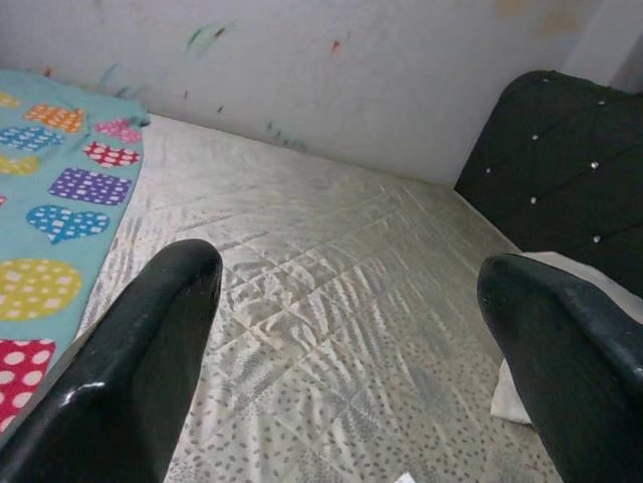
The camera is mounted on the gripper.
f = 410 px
The 3D distance between the point at (13, 209) and the point at (316, 226) comes to 23.9 in.
The point at (62, 93) is farther from the camera than the point at (282, 449) by 26.2 in.
Of the two, the point at (522, 311) and the point at (19, 100), the farther is the point at (19, 100).
The point at (13, 209) has a depth from the camera of 27.2 in.
In camera coordinates, the point at (190, 172) has a depth of 40.9 in.
Taking depth into account, the point at (19, 100) and the point at (282, 449) are 42.7 in apart.
